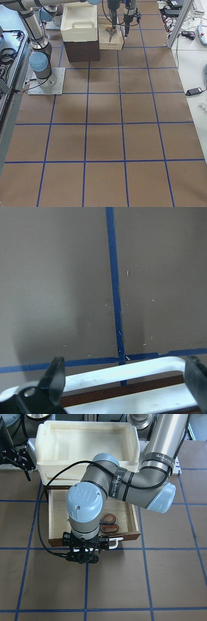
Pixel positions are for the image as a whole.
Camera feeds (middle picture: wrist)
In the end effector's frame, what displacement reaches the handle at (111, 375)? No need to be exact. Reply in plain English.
1 cm left, 2 cm down and 1 cm forward to reach the handle at (111, 375).
